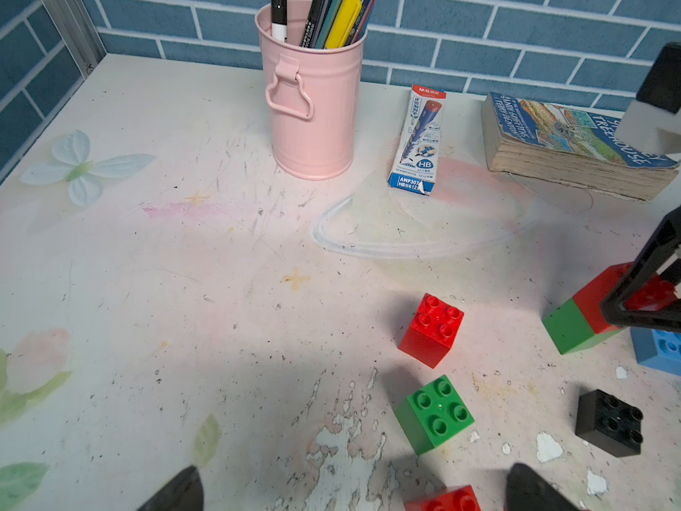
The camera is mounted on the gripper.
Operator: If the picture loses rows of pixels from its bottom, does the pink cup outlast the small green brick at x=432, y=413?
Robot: yes
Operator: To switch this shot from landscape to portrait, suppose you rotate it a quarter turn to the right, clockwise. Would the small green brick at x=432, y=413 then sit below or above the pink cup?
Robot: below
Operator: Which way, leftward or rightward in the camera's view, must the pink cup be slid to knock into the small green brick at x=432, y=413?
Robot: rightward
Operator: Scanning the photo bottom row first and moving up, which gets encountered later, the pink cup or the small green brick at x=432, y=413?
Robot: the pink cup
